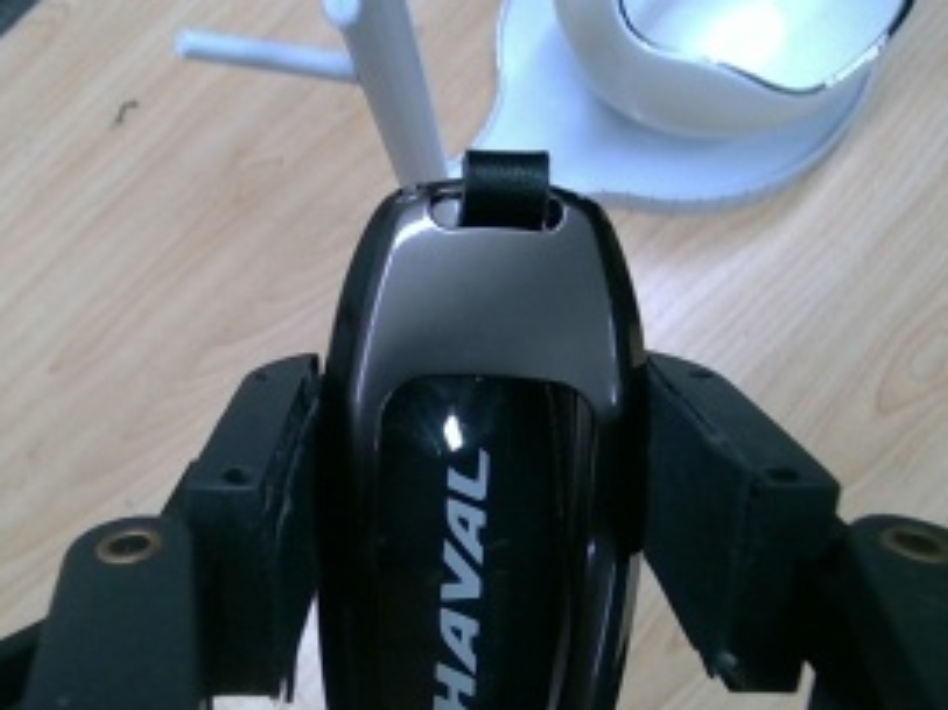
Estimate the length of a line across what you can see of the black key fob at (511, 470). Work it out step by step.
Real size ≈ 4.0 cm
Edge pixels: (320, 470), (641, 470)
Apparent size = 641 - 320 = 321 px
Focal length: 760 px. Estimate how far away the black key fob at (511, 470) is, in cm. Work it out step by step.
Distance = focal length * real size / apparent size = 760 * 4.0 / 321 = 9.5 cm
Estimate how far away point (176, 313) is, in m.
0.370
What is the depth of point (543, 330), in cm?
9.3
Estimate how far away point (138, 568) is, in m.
0.067
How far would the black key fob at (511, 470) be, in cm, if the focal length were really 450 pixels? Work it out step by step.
Distance = focal length * real size / apparent size = 450 * 4.0 / 321 = 5.6 cm
